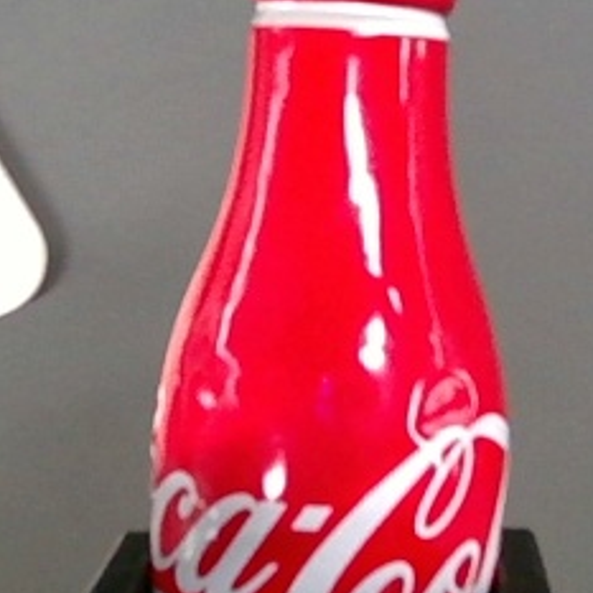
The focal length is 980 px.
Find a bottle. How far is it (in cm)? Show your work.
Location: (344, 370)
Opposite edges: (166, 353), (497, 353)
Span in pixels = 497 - 166 = 331 px
Actual span ≈ 4.1 cm
Distance = focal length · actual span / span in pixels = 980 · 4.1 / 331 = 12.1 cm
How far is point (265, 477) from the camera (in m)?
0.112
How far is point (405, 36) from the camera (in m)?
0.117
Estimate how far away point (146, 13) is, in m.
0.482
